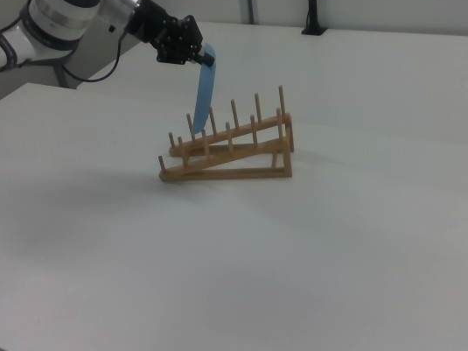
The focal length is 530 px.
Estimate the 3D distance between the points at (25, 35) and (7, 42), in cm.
4.7
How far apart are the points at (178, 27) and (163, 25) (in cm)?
2.9
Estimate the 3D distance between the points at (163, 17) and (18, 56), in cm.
26.6
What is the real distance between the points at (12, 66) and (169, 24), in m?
0.29
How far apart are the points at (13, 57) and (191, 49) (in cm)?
32.5
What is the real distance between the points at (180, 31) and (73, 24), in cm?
20.5
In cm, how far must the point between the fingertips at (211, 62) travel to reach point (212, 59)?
0.8
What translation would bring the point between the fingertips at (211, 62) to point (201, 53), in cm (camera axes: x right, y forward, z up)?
-1.8, -2.3, 1.4
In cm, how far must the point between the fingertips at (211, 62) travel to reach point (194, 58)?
3.6
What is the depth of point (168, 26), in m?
0.99
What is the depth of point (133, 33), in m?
0.99
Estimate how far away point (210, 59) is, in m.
1.04
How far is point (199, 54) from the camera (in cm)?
103.6
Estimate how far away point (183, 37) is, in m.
1.01
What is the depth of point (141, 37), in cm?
99.1
